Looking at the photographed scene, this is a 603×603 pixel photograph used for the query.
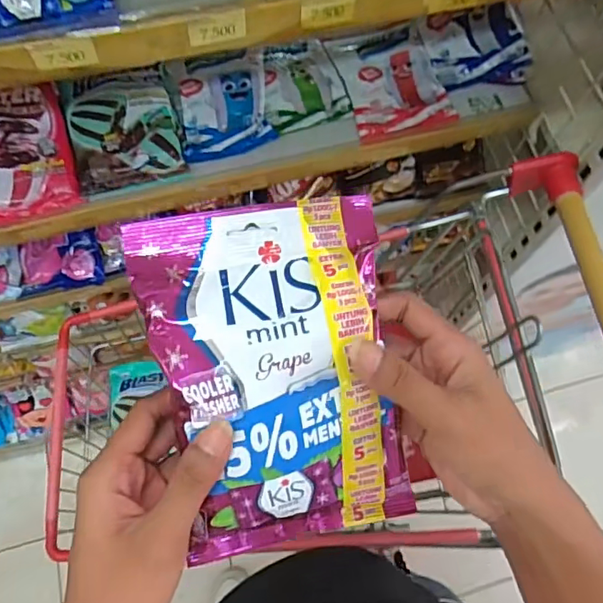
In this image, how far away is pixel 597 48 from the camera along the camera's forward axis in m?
0.646

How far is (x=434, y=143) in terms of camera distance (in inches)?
30.12

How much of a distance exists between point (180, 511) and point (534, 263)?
750mm

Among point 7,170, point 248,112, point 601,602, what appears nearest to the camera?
point 601,602

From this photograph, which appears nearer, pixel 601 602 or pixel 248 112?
pixel 601 602

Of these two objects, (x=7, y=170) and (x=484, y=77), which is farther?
(x=484, y=77)

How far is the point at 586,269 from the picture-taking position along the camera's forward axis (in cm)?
58.6

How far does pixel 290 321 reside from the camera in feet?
0.894

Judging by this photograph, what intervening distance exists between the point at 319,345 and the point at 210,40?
1.106 ft

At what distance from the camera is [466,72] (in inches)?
29.95

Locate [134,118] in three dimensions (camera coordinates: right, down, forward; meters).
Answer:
(-0.215, -0.236, 0.683)

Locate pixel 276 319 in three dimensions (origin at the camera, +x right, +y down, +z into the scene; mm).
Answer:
(-13, 9, 275)

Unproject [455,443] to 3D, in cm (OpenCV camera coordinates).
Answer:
(7.4, 6.9, 25.6)

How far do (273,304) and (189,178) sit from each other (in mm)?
456

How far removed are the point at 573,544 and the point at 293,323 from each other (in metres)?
0.179

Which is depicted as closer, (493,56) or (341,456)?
(341,456)

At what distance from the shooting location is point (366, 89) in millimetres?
728

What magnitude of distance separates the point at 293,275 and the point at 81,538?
0.168 m

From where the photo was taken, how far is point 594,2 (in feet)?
2.098

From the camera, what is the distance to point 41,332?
37.01 inches

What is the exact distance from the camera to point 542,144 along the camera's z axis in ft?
2.611

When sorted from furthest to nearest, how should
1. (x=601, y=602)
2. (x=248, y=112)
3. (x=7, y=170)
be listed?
(x=248, y=112) → (x=7, y=170) → (x=601, y=602)

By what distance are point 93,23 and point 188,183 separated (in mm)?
267
